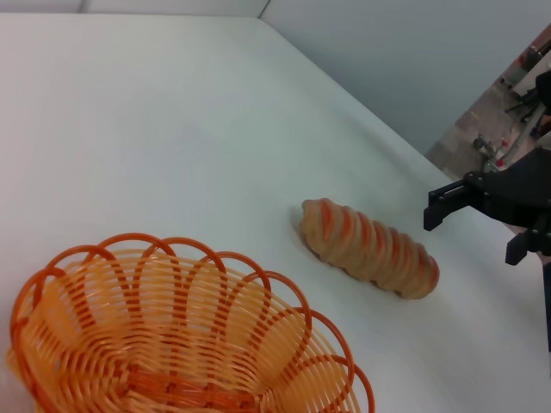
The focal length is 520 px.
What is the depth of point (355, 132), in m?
0.710
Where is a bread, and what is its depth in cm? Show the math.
Location: (370, 250)
Opposite edges: (302, 218), (436, 283)
Size in pixels = sqrt((436 - 302)**2 + (283 - 218)**2) = 149 px
Actual size ~ 12.9 cm
Depth = focal length * actual size / size in pixels = 520 * 12.9 / 149 = 45.0 cm
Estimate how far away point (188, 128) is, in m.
0.467
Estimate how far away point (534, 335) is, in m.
0.563
